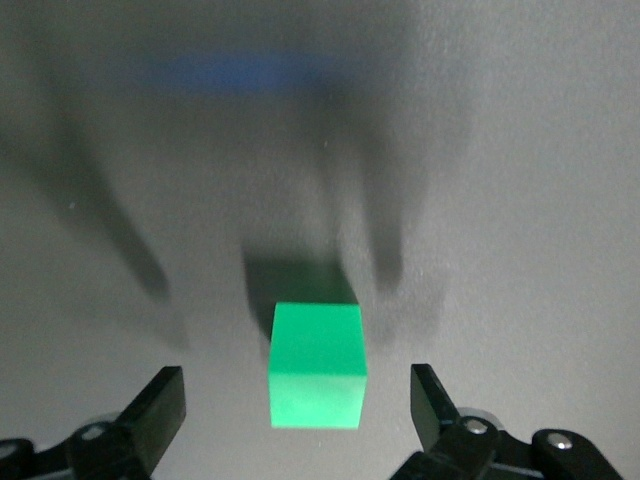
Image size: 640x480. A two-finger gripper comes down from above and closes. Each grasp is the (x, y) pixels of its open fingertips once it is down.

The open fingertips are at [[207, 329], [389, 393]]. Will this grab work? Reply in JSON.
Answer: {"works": true}

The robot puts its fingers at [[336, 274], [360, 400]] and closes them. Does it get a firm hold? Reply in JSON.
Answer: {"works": true}

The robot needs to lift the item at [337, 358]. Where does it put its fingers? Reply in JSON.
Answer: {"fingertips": [[248, 347], [386, 349]]}

